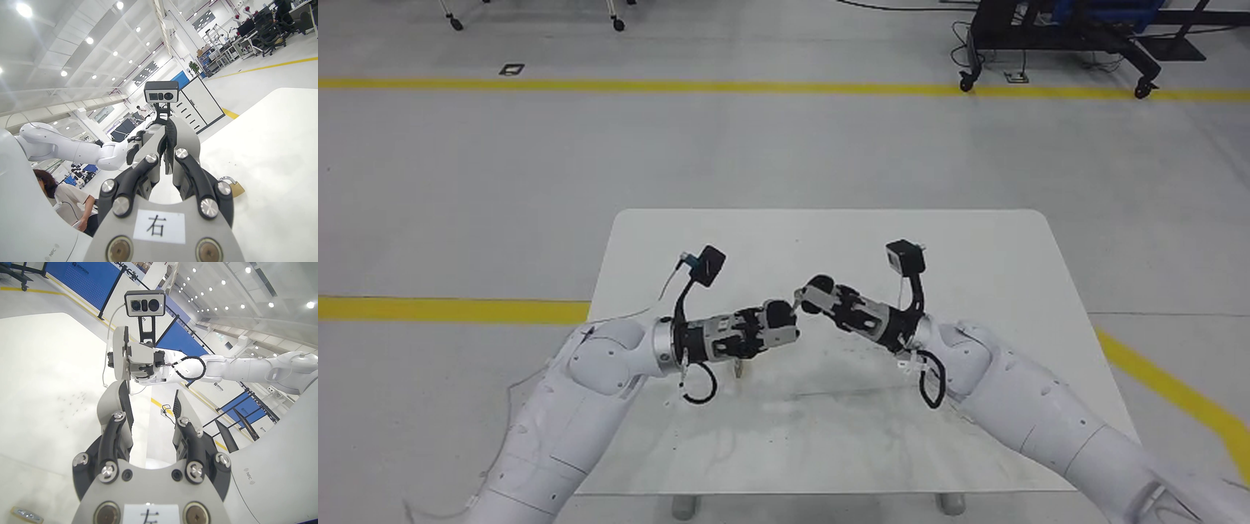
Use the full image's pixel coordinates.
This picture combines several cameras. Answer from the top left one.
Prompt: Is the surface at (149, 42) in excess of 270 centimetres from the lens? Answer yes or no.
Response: Yes.

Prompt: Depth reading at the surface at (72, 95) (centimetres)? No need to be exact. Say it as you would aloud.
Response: Five hundred four centimetres.

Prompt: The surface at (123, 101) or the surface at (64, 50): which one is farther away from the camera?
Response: The surface at (123, 101).

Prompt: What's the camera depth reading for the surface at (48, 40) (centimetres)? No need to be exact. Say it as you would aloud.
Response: Two hundred sixty-six centimetres.

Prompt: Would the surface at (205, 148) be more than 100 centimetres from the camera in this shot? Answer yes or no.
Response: No.

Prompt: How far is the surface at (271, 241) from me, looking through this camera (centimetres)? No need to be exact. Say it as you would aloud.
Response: Seventeen centimetres.

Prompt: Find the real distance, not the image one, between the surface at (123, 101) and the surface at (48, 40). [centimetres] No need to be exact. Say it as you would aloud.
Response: Four hundred thirteen centimetres.

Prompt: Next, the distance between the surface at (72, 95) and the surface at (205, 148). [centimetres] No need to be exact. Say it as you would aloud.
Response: Six hundred twenty centimetres.

